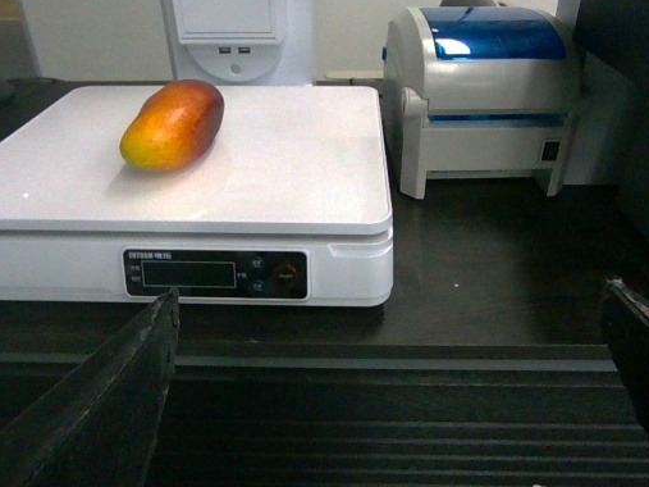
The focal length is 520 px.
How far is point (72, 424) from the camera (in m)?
0.07
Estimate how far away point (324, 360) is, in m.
0.38
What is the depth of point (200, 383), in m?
0.39
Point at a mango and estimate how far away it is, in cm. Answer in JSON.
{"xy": [172, 126], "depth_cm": 39.6}
